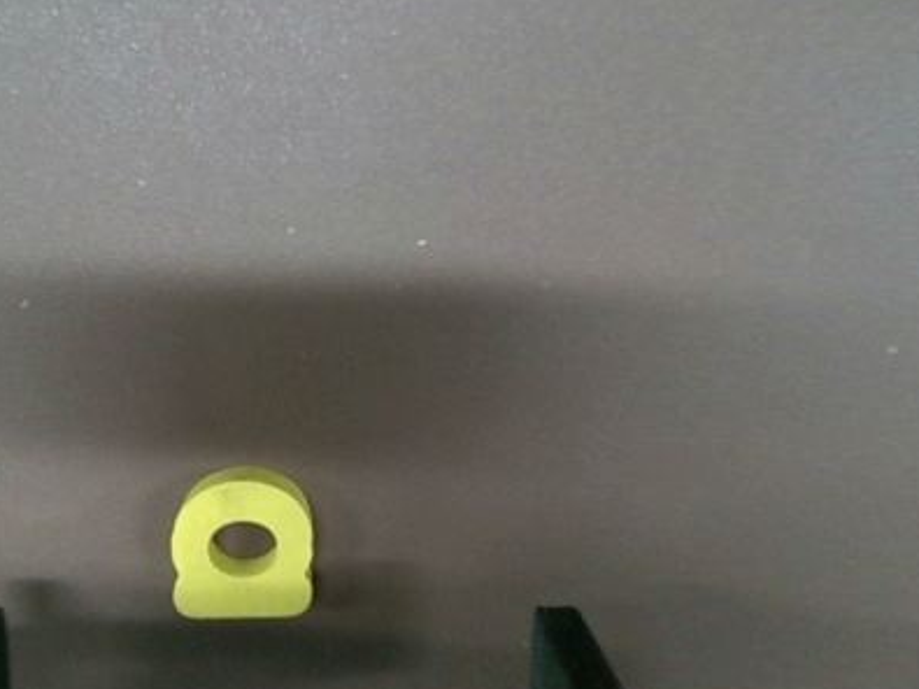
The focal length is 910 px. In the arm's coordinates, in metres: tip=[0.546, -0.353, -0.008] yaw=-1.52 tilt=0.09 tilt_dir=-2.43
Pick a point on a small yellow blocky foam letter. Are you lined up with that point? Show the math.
Small yellow blocky foam letter: pixel (219, 585)
Going straight down, the gripper lands at: (271, 623)
Offset right in the image ~ -0.008 m
Offset up in the image ~ 0.010 m
Image right, in the arm's axes = (cos(yaw), sin(yaw)) = (cos(-1.52), sin(-1.52)) = (0.051, -0.999)
Image up, in the arm's axes = (-sin(yaw), cos(yaw)) = (0.999, 0.051)
Move = offset right * image right + offset up * image up = -0.008 * (0.051, -0.999) + 0.010 * (0.999, 0.051) = (0.010, 0.009) m
New position = tip + move = (0.546, -0.353) + (0.010, 0.009) = (0.556, -0.344) m
Length of the move = sqrt(0.010**2 + 0.009**2) = 0.013 m
Lined up (within 0.02 m)? 0.013 < 0.02, so yes
